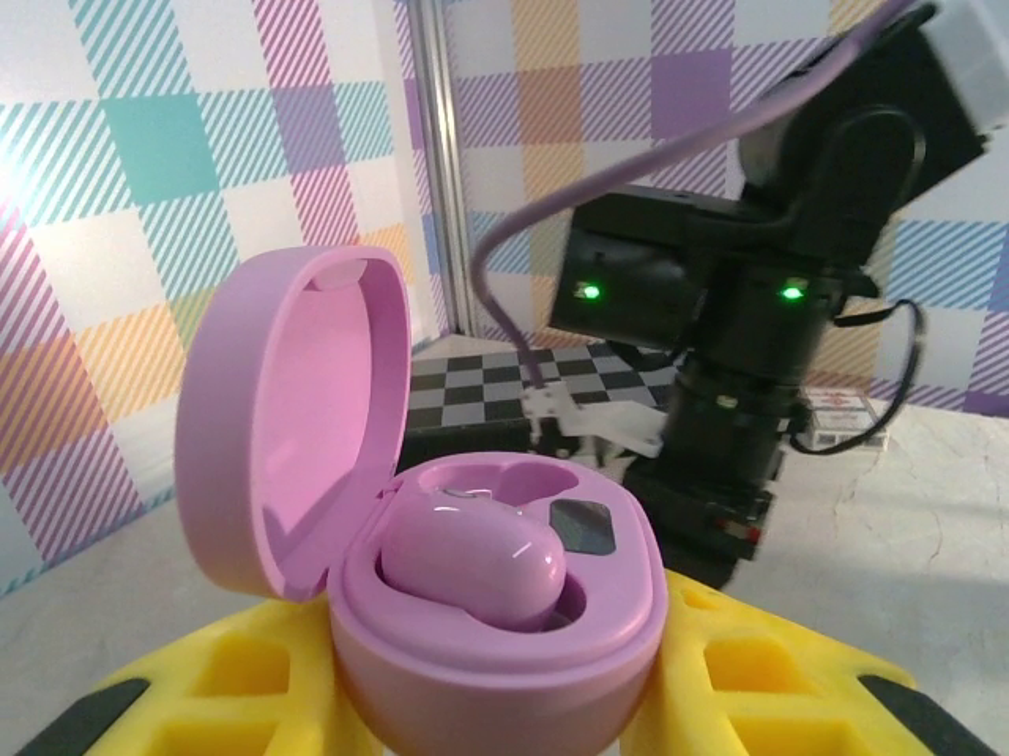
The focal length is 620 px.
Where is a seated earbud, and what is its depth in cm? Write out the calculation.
Position in the image: (464, 550)
Edge pixels: (388, 525), (562, 587)
Apparent size = sqrt((562 - 388)**2 + (587 - 525)**2) = 185 px
Physical size ~ 2.1 cm
Depth = focal length * physical size / apparent size = 620 * 2.1 / 185 = 7.0 cm
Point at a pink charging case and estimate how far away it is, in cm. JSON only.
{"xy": [295, 381], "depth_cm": 7.7}
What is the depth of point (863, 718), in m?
0.056
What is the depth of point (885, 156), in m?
0.216
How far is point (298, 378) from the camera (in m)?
0.078
